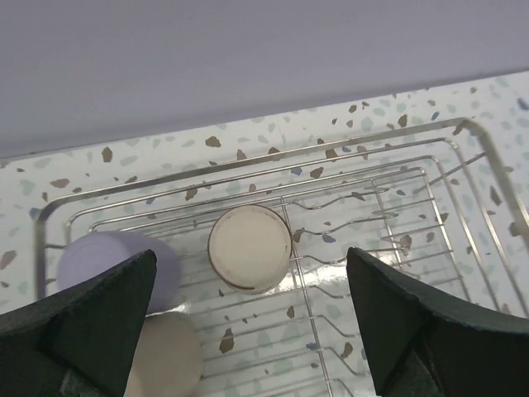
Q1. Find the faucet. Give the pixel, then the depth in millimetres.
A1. faucet not found

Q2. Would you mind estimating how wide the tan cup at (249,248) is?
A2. 67 millimeters

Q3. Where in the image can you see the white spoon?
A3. not in frame

